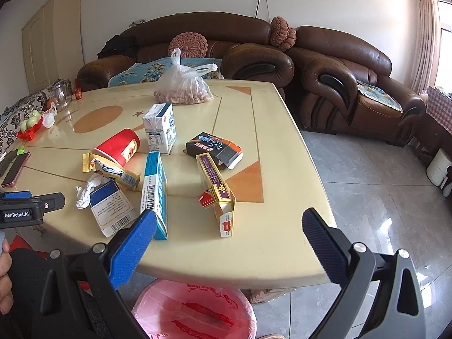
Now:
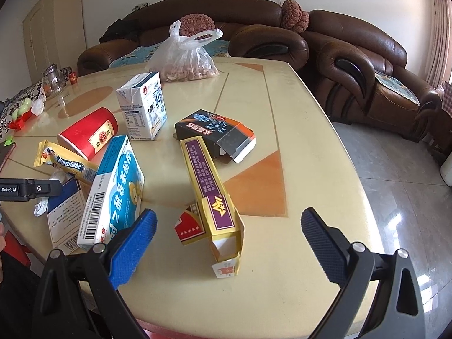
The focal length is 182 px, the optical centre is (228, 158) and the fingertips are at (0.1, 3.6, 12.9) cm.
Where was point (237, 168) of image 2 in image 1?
[230, 173]
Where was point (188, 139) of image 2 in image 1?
[200, 155]
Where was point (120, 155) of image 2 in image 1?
[158, 164]
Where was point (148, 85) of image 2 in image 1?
[166, 114]
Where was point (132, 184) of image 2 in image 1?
[163, 183]
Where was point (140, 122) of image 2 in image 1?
[160, 141]
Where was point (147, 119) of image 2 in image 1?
[165, 139]
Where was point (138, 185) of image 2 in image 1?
[165, 184]
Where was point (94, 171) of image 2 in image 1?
[130, 176]
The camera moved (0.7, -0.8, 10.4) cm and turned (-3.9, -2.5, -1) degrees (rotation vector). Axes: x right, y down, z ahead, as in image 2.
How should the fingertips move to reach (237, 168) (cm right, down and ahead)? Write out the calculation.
Match in image 1: (230, 173)
Lens distortion: small
Without the rotation = (230, 173) rotated by (3.9, 2.5, 1) degrees = (238, 161)
Parallax in y = 161 − 168 = -7 px, too small to triangulate
Depth by eye ≈ 21.0 cm
Right of the camera = (x − centre x) × depth / focal length = (237 − 228) × 21.0 / 182 = 1.0 cm
Down from the camera = (y − centre y) × depth / focal length = (168 − 158) × 21.0 / 182 = 1.2 cm
Offset = (right, down, depth) − fingertips = (1.0, 1.2, 21.0) − (0.1, 3.6, 12.9) = (0.9, -2.4, 8.1) cm
Would closing now pinch that exact spot? no
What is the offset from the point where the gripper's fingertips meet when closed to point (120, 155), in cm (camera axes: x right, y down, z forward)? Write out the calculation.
Match in image 1: (158, 164)
Lens distortion: too large to triangulate
Depth by eye ≈ 13.5 cm
Right of the camera ≈ -9.2 cm
Down from the camera ≈ -0.3 cm
Offset = (right, down, depth) − fingertips = (-9.2, -0.3, 13.5) − (0.1, 3.6, 12.9) = (-9.3, -3.9, 0.6) cm
Would closing now pinch that exact spot? no
